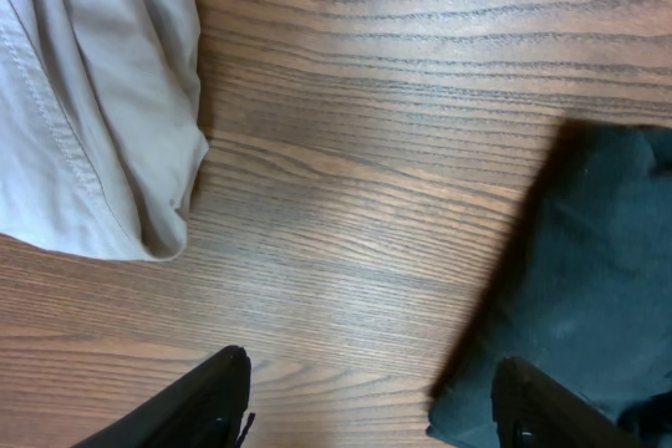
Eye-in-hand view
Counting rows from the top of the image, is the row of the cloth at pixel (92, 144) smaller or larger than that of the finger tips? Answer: Smaller
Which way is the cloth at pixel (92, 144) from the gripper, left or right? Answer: Left
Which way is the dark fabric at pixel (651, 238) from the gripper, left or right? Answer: Right
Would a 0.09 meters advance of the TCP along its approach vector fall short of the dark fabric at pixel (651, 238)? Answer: Yep
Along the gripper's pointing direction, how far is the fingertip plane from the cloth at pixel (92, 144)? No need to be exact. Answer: 0.11 meters
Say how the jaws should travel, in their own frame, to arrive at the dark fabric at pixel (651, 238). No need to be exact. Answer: Right by 0.16 meters, then down by 0.04 meters, then forward by 0.13 meters
